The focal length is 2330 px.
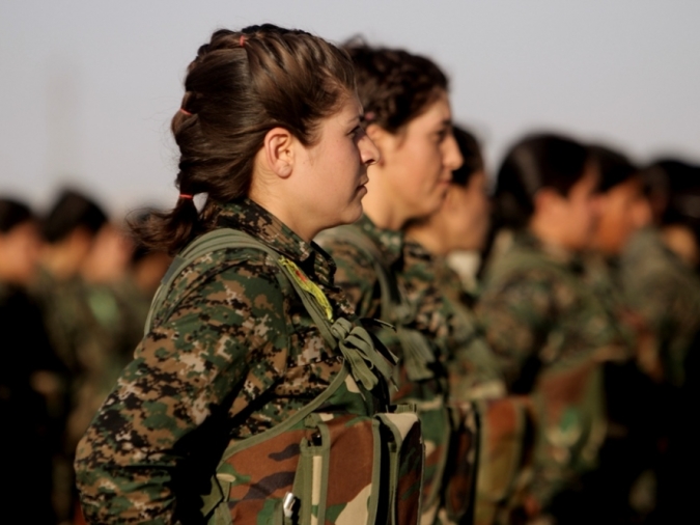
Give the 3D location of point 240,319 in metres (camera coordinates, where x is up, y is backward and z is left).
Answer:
(-0.11, -4.43, 0.21)

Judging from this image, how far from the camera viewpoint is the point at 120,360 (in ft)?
67.7

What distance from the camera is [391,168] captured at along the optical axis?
7.99 meters

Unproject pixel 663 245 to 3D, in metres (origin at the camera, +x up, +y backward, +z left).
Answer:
(0.13, -17.71, -2.38)

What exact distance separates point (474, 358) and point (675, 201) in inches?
405

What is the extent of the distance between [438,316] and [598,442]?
3.25 m

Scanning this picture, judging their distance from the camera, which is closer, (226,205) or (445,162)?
(226,205)

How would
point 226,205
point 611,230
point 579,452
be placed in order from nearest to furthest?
1. point 226,205
2. point 579,452
3. point 611,230

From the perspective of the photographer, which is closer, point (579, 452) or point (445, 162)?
point (445, 162)

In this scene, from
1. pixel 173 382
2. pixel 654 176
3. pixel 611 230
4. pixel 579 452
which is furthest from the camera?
pixel 654 176

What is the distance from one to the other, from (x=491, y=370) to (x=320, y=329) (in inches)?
172

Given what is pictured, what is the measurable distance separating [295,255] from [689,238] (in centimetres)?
1392

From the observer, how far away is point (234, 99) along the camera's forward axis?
4.88 m

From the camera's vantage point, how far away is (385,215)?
26.4 ft

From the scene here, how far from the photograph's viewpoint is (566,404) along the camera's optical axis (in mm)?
10768

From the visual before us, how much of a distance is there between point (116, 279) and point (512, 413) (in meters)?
14.5

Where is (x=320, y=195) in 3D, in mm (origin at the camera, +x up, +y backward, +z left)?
(146, -5070, 63)

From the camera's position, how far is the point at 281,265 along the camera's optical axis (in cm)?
474

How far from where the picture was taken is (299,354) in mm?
4699

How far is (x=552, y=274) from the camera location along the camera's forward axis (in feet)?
36.7

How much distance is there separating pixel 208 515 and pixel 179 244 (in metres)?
0.67

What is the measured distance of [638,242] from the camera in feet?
59.9

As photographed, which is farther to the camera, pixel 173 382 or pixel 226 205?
pixel 226 205
